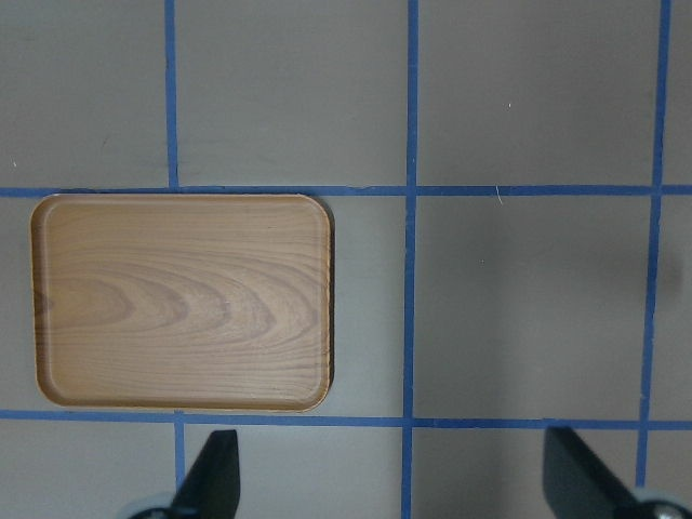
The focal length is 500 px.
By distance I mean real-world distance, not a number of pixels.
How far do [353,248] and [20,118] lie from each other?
37.0 cm

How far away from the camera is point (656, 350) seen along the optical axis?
20.03 inches

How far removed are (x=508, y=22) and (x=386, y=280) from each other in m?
0.281

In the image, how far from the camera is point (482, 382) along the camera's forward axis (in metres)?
0.518

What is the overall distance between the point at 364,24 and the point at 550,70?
18.9 cm

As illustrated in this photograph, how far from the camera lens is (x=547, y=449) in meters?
0.145

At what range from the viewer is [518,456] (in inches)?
20.59

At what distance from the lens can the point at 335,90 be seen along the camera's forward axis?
50.3 cm

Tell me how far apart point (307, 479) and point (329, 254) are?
24.2cm

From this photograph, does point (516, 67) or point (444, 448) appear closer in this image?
point (516, 67)

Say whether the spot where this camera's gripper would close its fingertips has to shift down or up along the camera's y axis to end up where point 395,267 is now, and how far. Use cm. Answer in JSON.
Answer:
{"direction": "up", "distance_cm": 5.1}

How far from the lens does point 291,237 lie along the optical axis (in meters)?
0.513

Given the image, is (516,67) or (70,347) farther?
(70,347)

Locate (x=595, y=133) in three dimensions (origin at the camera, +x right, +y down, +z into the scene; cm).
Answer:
(24.3, -12.6, 49.5)

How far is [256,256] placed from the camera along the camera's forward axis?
1.694ft

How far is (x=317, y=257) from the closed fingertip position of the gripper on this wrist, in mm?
361

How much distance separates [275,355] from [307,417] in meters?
0.075

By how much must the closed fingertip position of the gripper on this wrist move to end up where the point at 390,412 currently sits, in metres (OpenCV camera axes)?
(0.031, 0.101, 0.364)

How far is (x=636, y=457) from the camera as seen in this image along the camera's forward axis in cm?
51.8

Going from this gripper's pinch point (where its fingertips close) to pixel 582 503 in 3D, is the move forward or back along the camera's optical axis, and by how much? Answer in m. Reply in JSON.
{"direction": "back", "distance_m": 0.037}

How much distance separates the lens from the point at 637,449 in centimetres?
51.7

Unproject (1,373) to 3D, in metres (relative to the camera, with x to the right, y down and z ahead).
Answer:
(-0.374, 0.121, 0.537)

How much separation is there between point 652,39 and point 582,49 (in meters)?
0.068

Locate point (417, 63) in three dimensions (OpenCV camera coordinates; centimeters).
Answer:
(6.8, -19.6, 49.7)
